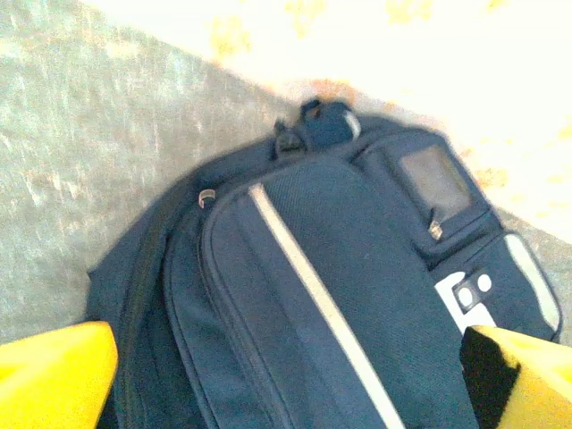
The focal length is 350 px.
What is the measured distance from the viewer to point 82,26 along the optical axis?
13.80 inches

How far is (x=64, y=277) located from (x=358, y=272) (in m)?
0.211

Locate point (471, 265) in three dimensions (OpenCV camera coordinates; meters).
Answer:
(0.179, 0.048, 0.328)

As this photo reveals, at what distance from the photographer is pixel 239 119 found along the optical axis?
1.295 feet

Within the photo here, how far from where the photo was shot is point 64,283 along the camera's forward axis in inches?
9.80

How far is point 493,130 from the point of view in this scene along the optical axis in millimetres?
456

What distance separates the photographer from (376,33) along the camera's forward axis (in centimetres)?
36.8

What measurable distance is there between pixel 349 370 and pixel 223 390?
3.00 inches

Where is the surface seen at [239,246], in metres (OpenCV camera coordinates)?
(-0.028, 0.020, 0.230)

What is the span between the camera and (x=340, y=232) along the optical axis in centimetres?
26.1

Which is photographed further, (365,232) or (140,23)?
(140,23)

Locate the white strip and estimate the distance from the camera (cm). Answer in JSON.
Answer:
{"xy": [312, 286], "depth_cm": 23.0}

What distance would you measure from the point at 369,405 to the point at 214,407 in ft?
0.301

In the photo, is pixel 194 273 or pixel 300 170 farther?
pixel 300 170

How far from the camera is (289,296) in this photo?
22.2 cm

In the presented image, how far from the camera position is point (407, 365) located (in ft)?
0.766

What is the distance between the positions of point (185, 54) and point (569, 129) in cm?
48.0

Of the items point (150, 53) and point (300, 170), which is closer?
point (300, 170)
